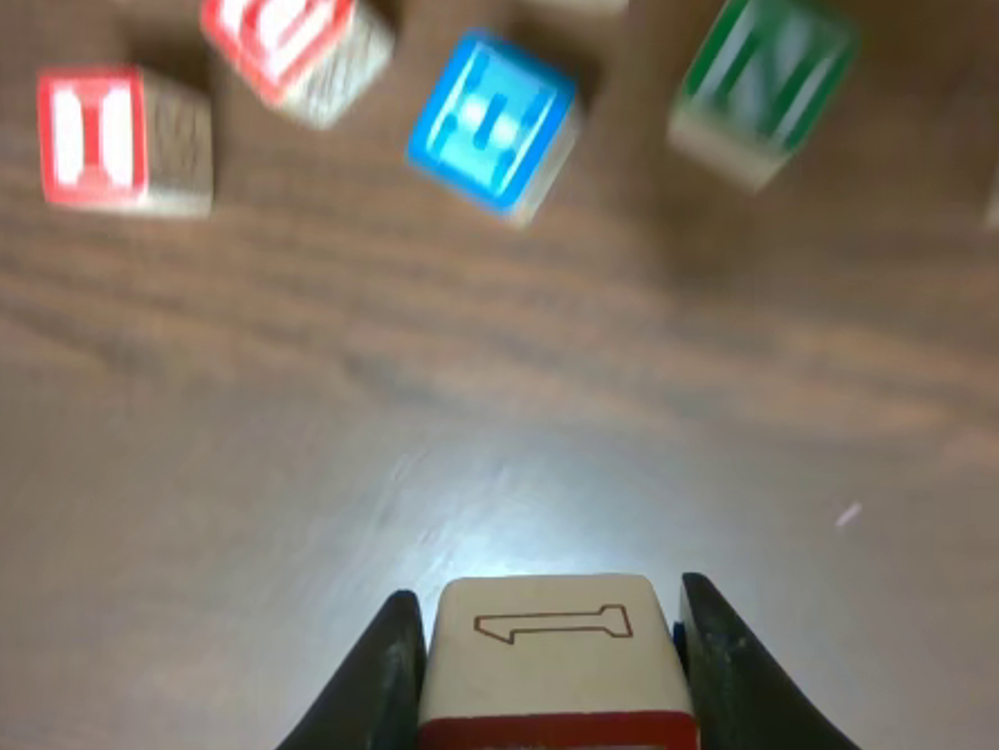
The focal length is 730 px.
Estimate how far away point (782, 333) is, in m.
0.194
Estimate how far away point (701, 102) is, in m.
0.162
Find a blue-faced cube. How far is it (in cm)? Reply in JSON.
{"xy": [497, 133], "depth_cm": 17.0}
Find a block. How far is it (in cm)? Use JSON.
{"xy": [555, 708], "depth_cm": 6.4}
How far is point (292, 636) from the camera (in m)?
0.229
